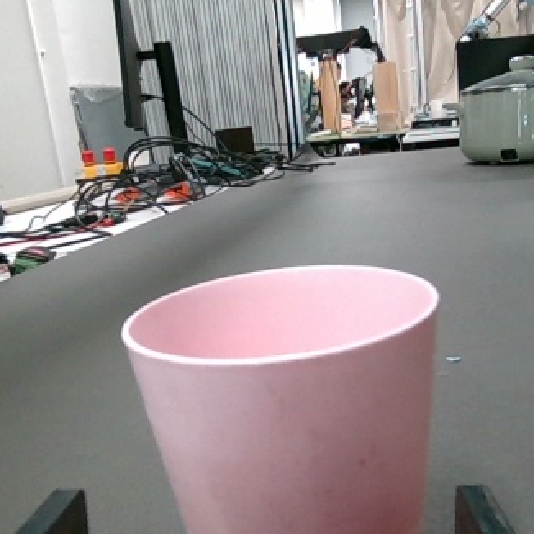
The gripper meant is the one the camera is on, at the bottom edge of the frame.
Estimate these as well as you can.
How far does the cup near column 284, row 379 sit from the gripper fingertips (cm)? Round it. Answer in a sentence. The separation between the fingertips and the cup near column 284, row 379 measures 6 cm.
